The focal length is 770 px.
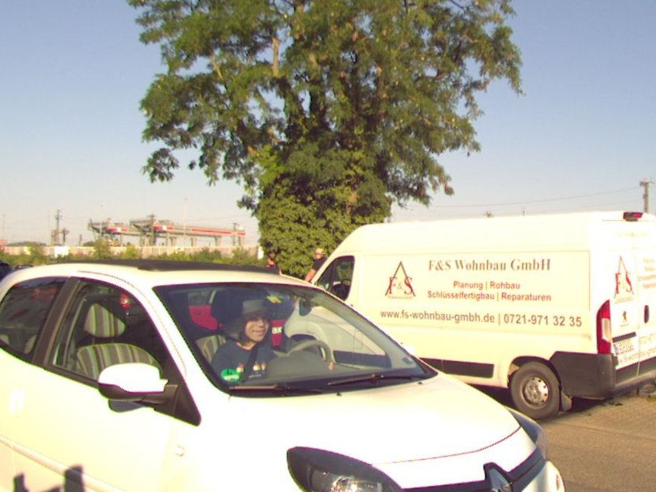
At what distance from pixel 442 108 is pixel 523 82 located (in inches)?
97.7

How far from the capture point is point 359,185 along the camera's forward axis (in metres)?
21.9

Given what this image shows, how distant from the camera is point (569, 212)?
9.21 metres

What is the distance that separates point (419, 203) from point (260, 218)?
17.4ft

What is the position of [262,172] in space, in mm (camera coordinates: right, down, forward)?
(-1912, -2140, 22835)

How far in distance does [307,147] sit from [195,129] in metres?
3.69

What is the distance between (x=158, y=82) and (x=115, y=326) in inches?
765

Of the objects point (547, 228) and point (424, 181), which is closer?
point (547, 228)

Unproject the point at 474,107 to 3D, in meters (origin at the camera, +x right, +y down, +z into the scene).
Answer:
(4.83, -4.44, 24.82)

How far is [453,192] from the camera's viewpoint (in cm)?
2180

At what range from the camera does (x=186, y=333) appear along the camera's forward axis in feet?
17.2

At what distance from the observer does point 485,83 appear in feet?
84.1

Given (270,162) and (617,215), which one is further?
(270,162)

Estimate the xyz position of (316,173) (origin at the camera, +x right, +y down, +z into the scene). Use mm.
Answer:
(-276, -1931, 21015)

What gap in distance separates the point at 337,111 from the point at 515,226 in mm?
10077

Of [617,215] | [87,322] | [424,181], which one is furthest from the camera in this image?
[424,181]

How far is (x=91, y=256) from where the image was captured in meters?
4.24

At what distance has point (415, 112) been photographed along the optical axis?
69.9ft

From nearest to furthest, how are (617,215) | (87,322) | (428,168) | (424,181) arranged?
(87,322) < (617,215) < (428,168) < (424,181)

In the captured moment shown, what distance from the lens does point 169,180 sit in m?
22.8

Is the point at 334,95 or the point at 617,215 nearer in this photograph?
the point at 617,215

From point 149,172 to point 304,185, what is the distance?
14.4 feet

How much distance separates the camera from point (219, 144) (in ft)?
75.1
